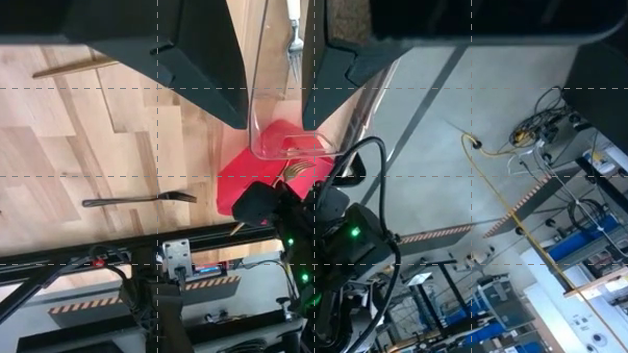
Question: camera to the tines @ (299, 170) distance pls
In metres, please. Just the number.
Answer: 0.55

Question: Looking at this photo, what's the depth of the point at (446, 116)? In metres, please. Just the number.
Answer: 2.11

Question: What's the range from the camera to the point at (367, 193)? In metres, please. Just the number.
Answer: 2.58

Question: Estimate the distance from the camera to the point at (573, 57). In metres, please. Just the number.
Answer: 2.05

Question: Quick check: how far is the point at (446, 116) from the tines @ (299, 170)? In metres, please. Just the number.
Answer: 1.81

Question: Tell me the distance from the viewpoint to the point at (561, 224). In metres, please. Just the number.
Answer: 4.13

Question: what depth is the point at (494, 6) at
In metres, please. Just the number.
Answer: 0.04

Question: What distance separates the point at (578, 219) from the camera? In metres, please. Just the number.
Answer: 3.70

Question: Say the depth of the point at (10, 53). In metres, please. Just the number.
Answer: 0.33

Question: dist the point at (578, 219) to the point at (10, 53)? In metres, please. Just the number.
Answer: 4.67

